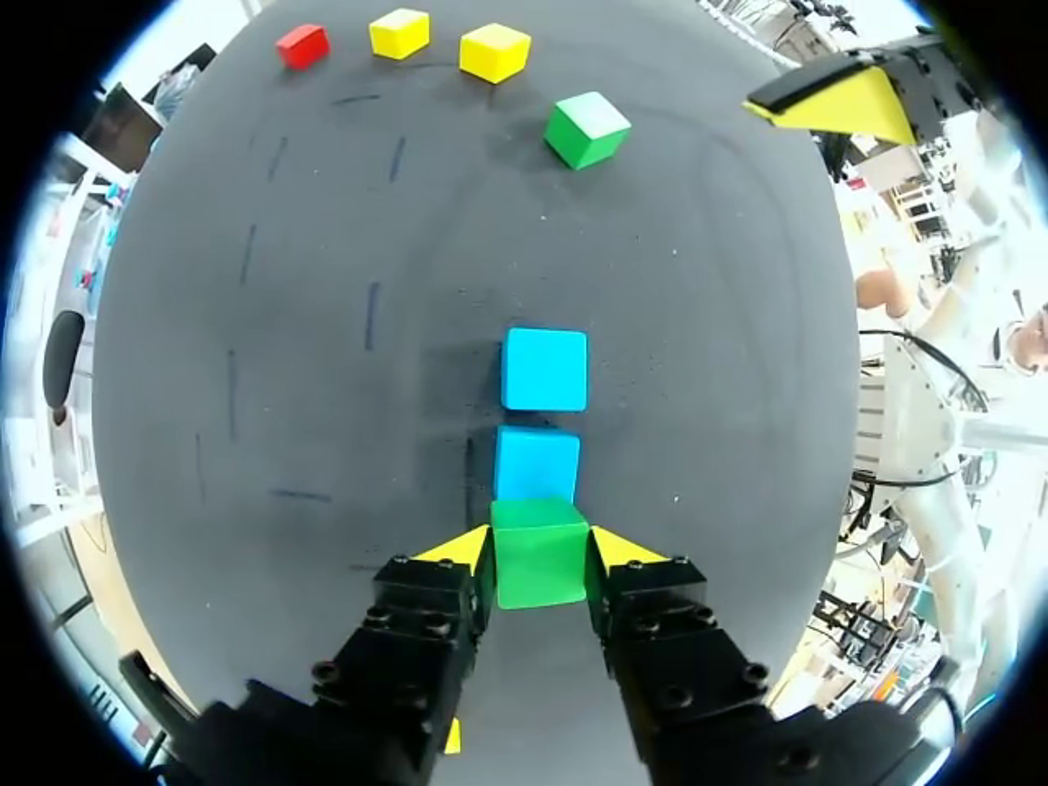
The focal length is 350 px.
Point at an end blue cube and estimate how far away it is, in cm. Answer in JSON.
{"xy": [544, 361], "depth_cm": 12.7}
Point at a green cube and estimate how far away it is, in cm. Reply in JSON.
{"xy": [587, 130], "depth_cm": 12.6}
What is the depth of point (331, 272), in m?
0.136
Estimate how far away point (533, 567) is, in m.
0.101
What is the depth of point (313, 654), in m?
0.135
